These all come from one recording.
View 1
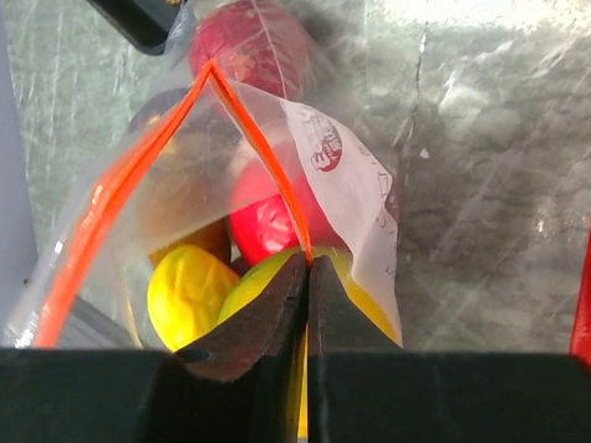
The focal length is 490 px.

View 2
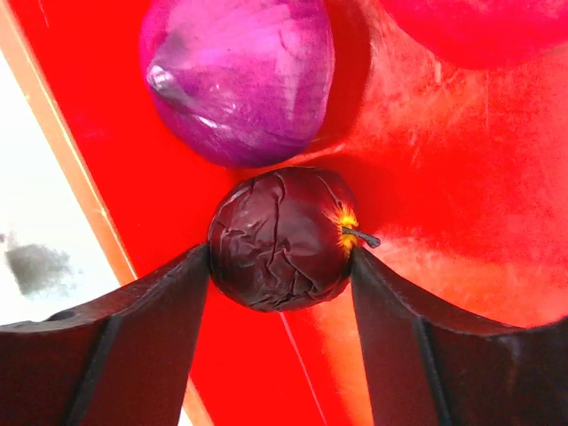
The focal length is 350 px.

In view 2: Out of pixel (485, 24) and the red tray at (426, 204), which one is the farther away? the red tray at (426, 204)
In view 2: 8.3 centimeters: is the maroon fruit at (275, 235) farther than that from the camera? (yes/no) yes
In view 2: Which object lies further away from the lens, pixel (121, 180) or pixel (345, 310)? pixel (345, 310)
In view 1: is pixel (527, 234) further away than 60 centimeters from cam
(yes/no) no
